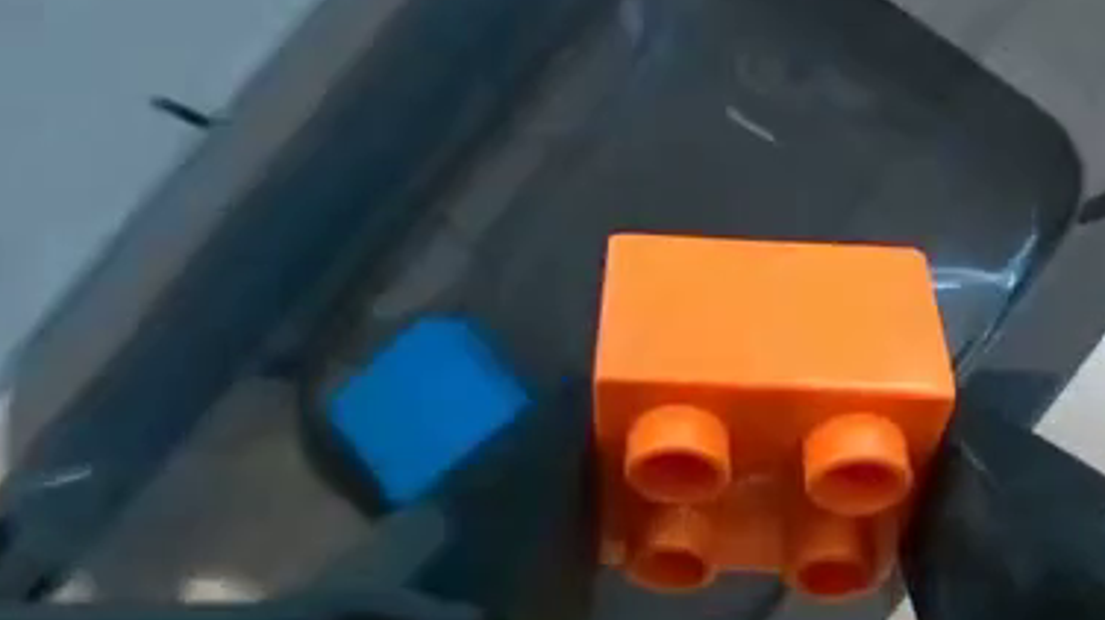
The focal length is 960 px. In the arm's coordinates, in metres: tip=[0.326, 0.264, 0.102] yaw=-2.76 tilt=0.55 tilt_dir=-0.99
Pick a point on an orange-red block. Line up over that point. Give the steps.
Orange-red block: pixel (777, 383)
Where the gripper would land: (749, 420)
Offset right in the image: about 0.003 m
Offset up in the image: about 0.003 m
Image right, in the arm's axes = (cos(yaw), sin(yaw)) = (cos(-2.76), sin(-2.76)) = (-0.928, -0.372)
Image up, in the arm's axes = (-sin(yaw), cos(yaw)) = (0.372, -0.928)
Move = offset right * image right + offset up * image up = 0.003 * (-0.928, -0.372) + 0.003 * (0.372, -0.928) = (-0.002, -0.004) m
Target = tip + move = (0.326, 0.264) + (-0.002, -0.004) = (0.324, 0.260) m
Distance to move = sqrt((-0.002)^2 + (-0.004)^2) = 0.004 m
Lined up before moving (within 0.02 m)? 0.004 < 0.02, so yes
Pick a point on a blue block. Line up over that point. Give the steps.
Blue block: pixel (436, 395)
Where the gripper would land: (749, 420)
Offset right in the image: about -0.065 m
Offset up in the image: about 0.007 m
Image right, in the arm's axes = (cos(yaw), sin(yaw)) = (cos(-2.76), sin(-2.76)) = (-0.928, -0.372)
Image up, in the arm's axes = (-sin(yaw), cos(yaw)) = (0.372, -0.928)
Move = offset right * image right + offset up * image up = -0.065 * (-0.928, -0.372) + 0.007 * (0.372, -0.928) = (0.063, 0.018) m
Target = tip + move = (0.326, 0.264) + (0.063, 0.018) = (0.389, 0.282) m
Distance to move = sqrt(0.063^2 + 0.018^2) = 0.066 m
Lined up before moving (within 0.02 m)? 0.066 >= 0.02, so no
